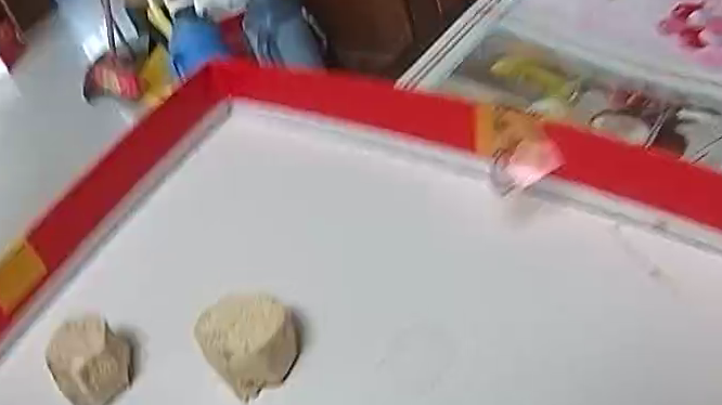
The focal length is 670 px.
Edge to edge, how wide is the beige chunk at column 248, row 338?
~2.8 centimeters

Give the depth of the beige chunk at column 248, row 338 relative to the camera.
~18.9 centimeters

